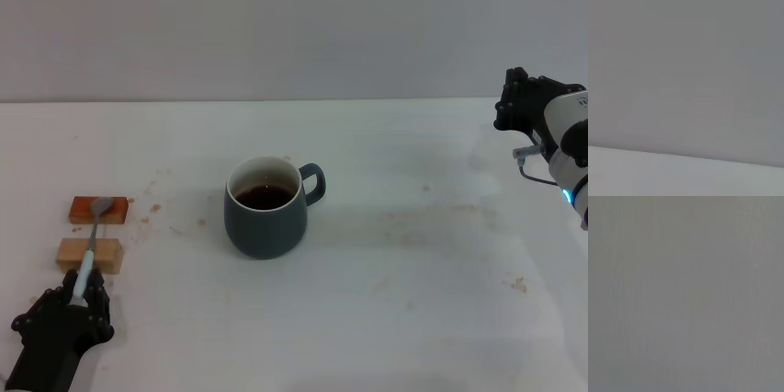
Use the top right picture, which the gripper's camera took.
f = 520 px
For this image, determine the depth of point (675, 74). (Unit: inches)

Around 19.0 inches

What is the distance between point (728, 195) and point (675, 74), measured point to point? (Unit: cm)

Around 12.2 centimetres

